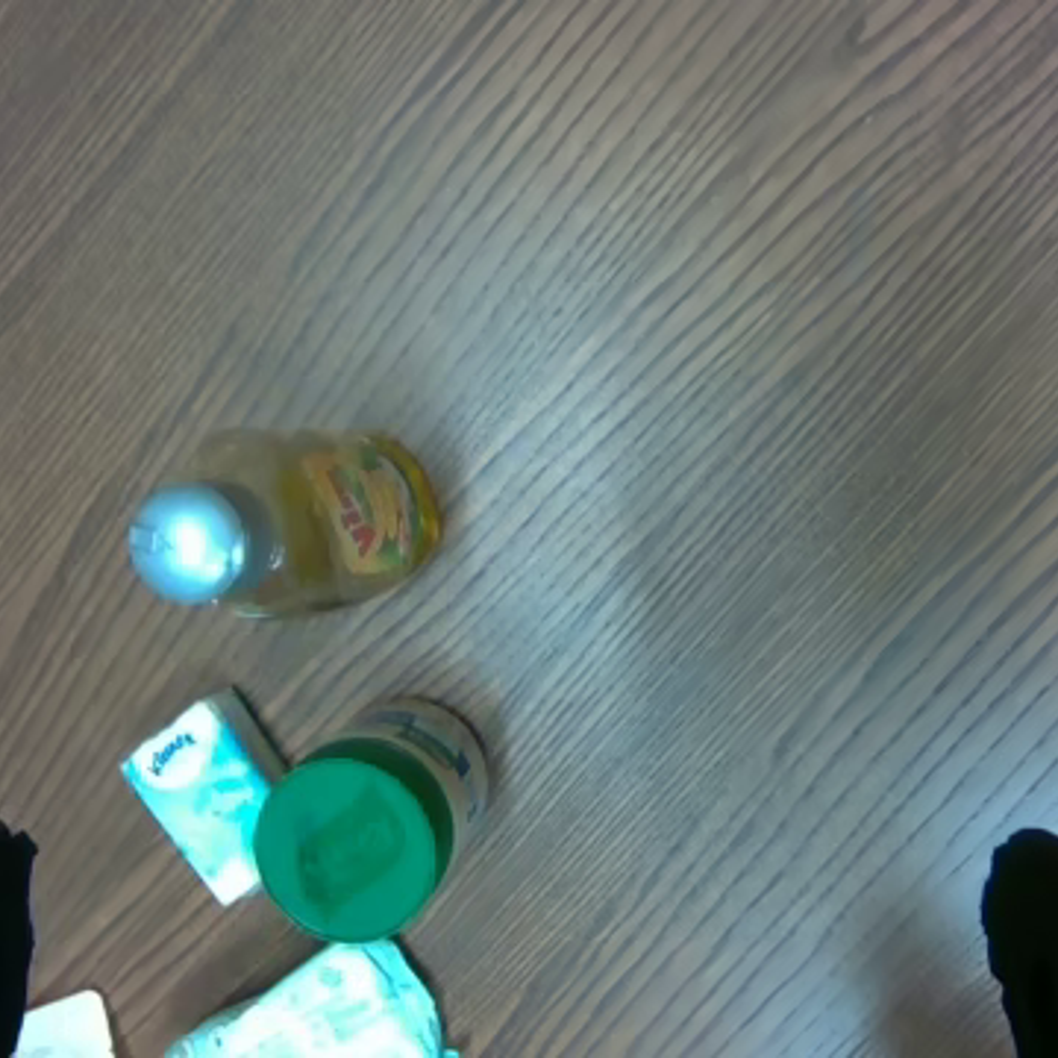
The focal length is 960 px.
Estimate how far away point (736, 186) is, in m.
0.369
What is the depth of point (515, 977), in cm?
40.5
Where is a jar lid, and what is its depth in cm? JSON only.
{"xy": [348, 853], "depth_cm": 32.5}
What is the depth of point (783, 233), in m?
0.367
